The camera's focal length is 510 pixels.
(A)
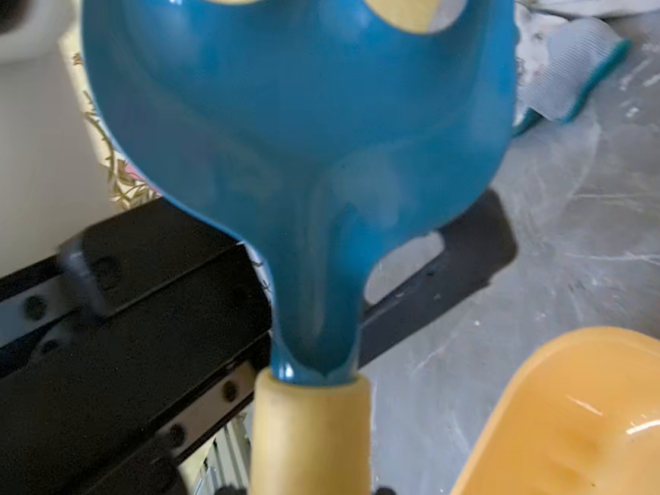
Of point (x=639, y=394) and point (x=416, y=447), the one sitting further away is point (x=416, y=447).
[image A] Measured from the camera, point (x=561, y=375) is 24.1 centimeters away.
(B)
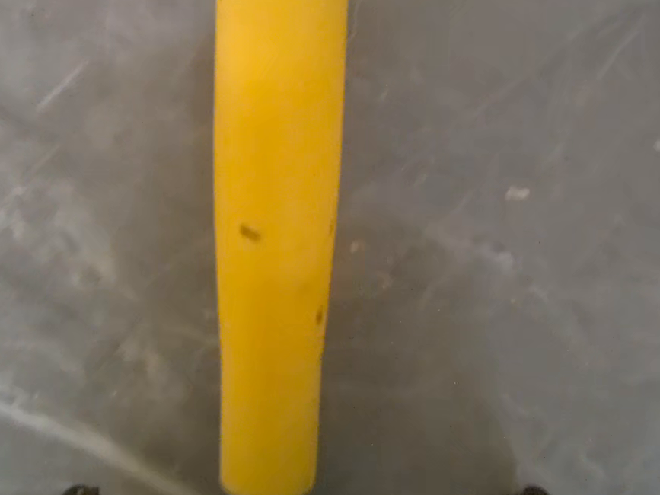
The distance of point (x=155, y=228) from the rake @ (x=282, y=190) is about 3.7 centimeters.
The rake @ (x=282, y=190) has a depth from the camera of 8.8 centimeters.
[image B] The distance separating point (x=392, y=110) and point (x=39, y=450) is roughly 10.2 centimeters.
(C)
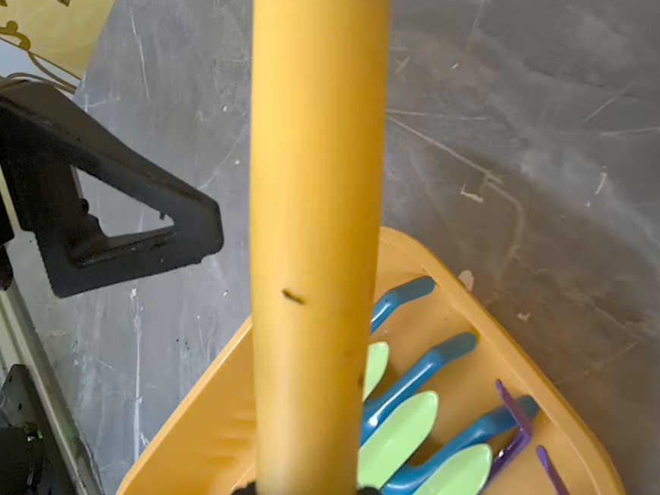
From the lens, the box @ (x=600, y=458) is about 15.5 centimeters away.
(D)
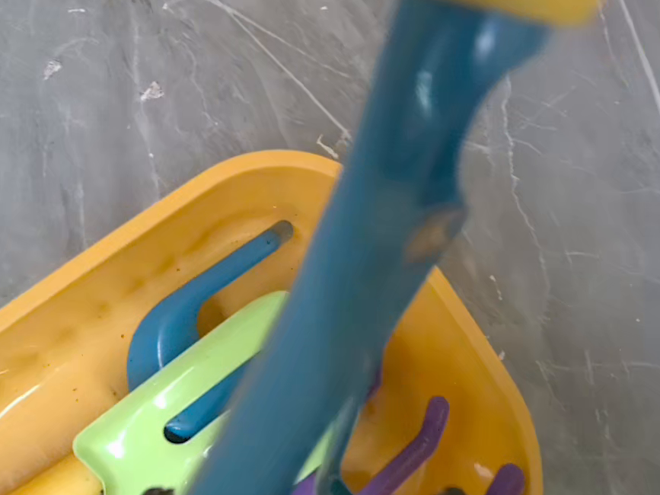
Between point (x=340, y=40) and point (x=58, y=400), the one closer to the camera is point (x=58, y=400).
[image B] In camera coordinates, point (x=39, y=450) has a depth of 10.8 centimeters.
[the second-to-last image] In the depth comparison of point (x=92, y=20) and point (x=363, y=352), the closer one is point (x=363, y=352).
